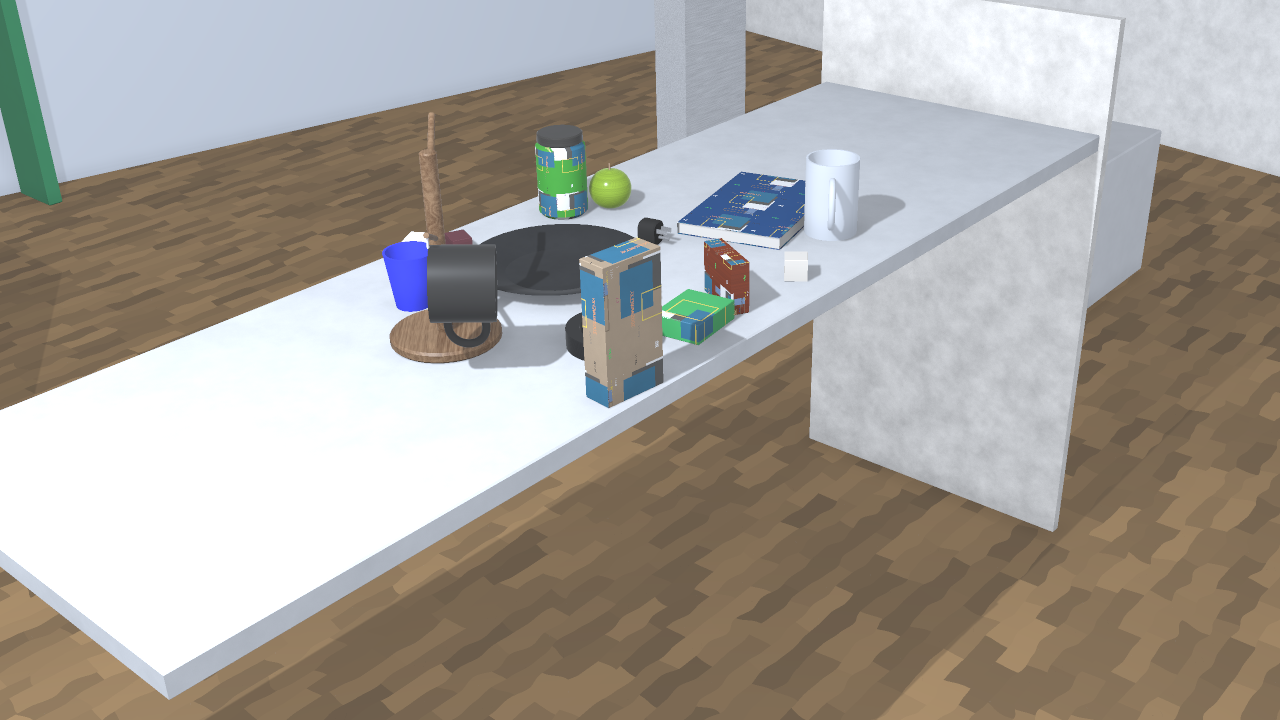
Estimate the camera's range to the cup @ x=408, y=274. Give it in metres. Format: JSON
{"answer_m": 1.76}
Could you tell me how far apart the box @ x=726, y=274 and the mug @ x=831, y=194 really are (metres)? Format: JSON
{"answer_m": 0.25}
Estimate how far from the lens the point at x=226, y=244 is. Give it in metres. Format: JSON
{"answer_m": 4.19}
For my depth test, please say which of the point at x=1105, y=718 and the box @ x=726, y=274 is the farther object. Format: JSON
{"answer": "point at x=1105, y=718"}
